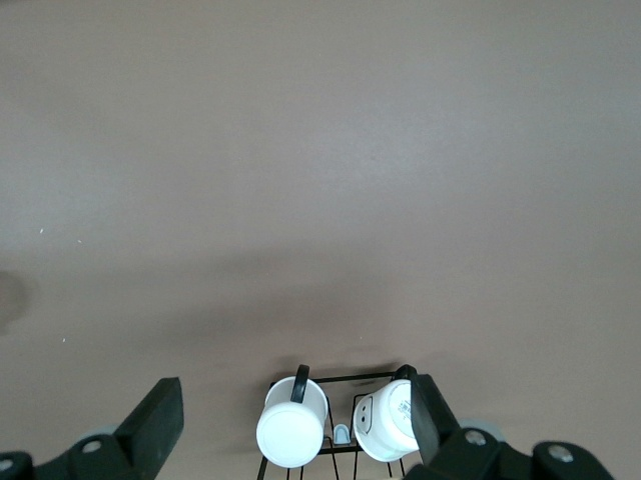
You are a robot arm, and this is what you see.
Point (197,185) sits 60.9 centimetres from the camera.
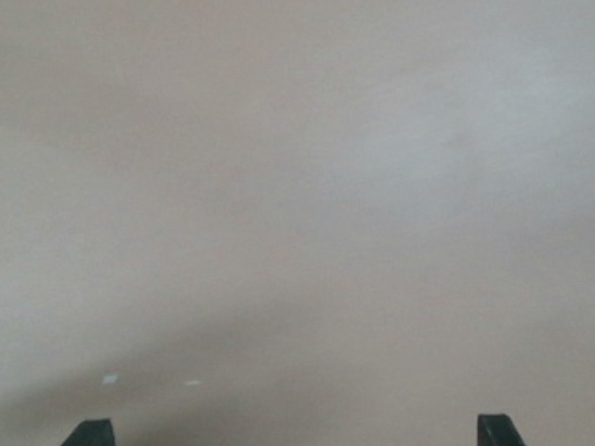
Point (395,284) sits 48.2 centimetres from the camera.
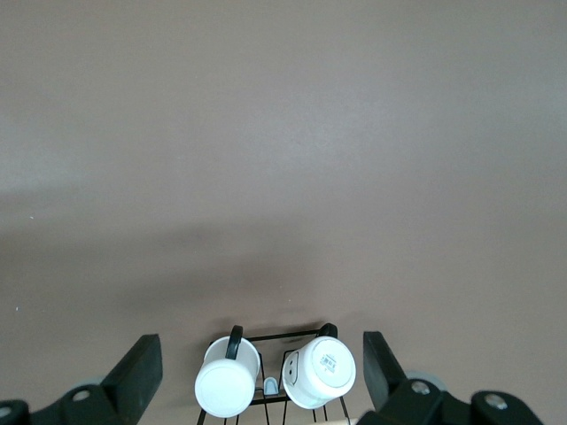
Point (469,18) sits 58.5 centimetres from the camera.
